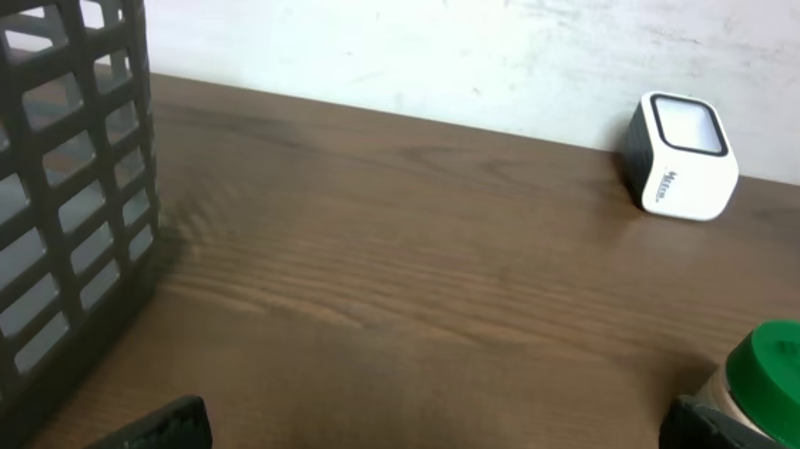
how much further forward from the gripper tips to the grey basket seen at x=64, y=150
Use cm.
11.0
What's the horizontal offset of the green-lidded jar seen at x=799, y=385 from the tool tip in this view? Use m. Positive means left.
-0.156
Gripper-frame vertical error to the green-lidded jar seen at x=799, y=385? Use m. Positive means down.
0.063
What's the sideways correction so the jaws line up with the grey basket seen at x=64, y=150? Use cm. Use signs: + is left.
14.6
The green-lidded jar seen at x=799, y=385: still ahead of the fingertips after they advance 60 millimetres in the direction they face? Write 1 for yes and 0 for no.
1
